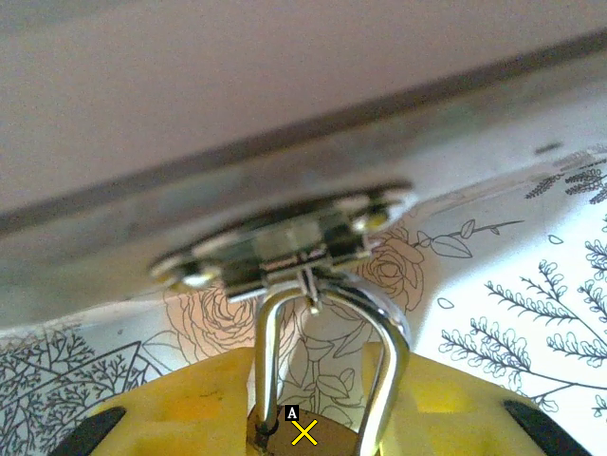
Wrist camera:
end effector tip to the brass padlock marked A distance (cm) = 2
